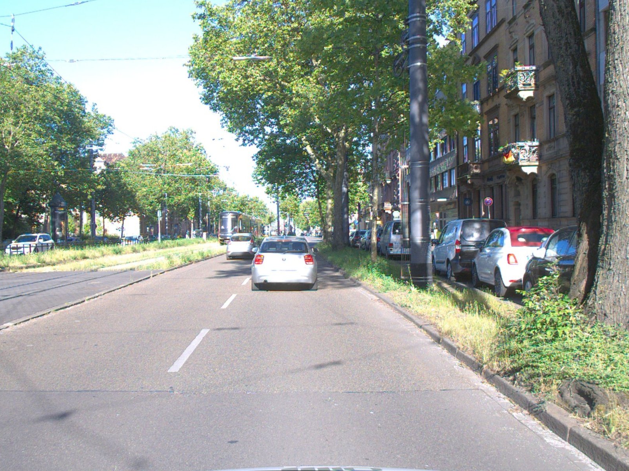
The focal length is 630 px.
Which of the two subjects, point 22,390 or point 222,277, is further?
point 222,277

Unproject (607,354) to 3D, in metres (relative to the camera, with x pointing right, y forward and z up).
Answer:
(2.56, 5.63, -0.99)

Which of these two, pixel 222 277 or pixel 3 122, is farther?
pixel 3 122

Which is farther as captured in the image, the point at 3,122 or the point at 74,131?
the point at 74,131

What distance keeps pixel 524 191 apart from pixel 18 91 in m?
39.6

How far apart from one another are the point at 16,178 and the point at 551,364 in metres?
61.7

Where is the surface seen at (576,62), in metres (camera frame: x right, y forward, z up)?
(2.77, 6.76, 1.74)

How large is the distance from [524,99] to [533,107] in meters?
0.66

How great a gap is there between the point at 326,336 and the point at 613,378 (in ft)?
16.3

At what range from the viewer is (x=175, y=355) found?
26.5ft

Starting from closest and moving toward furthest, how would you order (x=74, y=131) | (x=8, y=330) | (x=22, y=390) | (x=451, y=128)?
(x=22, y=390)
(x=8, y=330)
(x=451, y=128)
(x=74, y=131)

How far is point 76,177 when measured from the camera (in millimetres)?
61345

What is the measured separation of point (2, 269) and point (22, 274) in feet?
9.09

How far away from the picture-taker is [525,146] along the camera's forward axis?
32.4 metres

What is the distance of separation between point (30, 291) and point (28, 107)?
40601mm

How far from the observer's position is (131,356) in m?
7.97

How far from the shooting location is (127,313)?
12276 millimetres

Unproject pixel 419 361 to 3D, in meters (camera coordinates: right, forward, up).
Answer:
(1.28, 7.75, -1.46)

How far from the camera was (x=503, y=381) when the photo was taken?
21.2 ft

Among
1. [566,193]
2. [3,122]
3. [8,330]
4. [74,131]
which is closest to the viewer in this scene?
[8,330]

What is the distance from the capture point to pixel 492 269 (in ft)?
48.1

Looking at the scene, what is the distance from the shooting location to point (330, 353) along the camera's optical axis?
27.1 feet

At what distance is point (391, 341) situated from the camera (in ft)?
29.7
